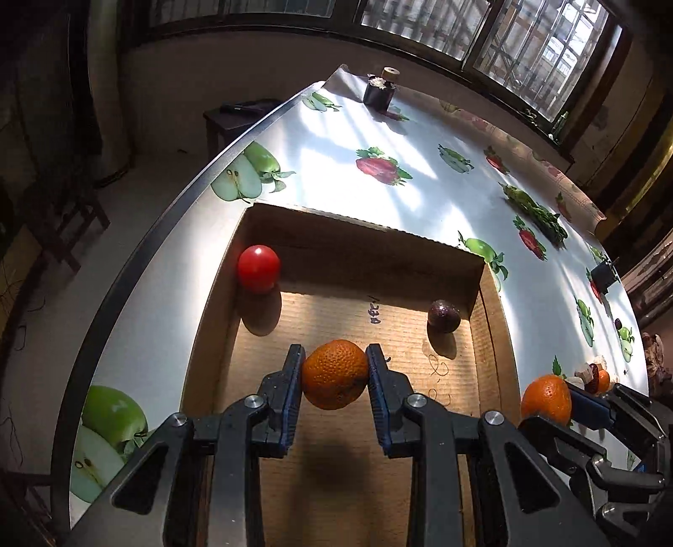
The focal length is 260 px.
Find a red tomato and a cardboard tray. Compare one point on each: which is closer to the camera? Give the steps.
Red tomato: at (258, 268), depth ≈ 15.8 cm
Cardboard tray: at (335, 492), depth ≈ 11.8 cm
Compare the depths: 11.8 < 15.8
Answer: cardboard tray
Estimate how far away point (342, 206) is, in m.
0.25
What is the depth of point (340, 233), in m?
0.19
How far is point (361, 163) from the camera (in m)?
0.30
